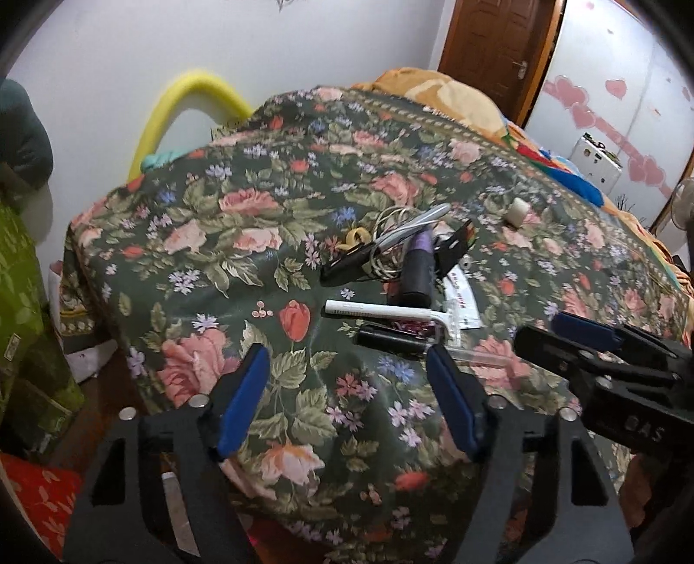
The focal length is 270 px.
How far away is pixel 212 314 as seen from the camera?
0.143 meters

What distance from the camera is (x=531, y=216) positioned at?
32.8cm

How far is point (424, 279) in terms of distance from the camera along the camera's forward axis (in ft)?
0.633

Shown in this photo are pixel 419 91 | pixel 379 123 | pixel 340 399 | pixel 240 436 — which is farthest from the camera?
pixel 419 91

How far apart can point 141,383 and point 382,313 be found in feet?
0.584

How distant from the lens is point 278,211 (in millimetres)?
217

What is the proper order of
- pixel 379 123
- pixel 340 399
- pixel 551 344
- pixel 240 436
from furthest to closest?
1. pixel 379 123
2. pixel 340 399
3. pixel 551 344
4. pixel 240 436

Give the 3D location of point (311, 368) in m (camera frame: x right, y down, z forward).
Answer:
(-0.023, 0.057, 0.165)

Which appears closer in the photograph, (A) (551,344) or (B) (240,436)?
(B) (240,436)

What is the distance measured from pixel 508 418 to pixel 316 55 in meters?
1.458

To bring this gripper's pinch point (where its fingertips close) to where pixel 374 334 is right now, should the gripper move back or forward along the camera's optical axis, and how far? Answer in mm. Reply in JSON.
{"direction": "forward", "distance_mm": 46}

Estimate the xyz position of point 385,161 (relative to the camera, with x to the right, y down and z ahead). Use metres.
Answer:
(0.053, -0.168, 0.350)

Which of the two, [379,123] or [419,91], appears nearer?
[379,123]

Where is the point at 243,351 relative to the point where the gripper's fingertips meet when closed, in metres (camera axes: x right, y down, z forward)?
(-0.060, 0.007, 0.012)

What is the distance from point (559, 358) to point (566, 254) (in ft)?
0.979

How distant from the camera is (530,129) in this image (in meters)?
1.369

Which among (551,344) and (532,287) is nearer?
(551,344)

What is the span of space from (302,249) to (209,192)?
0.414ft

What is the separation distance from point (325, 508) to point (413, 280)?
0.174m

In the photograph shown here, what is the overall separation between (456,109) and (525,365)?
52.9 cm

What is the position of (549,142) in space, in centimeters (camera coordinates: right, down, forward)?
(145.8, -98.7, 131.5)

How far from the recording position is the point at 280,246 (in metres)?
0.180

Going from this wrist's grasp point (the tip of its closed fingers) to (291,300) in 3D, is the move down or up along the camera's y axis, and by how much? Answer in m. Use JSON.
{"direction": "up", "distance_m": 0.021}

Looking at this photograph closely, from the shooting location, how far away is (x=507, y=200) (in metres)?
0.334

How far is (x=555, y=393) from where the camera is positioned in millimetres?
163

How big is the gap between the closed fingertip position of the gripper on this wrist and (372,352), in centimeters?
5.1

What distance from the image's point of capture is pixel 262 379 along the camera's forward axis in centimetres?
10.6
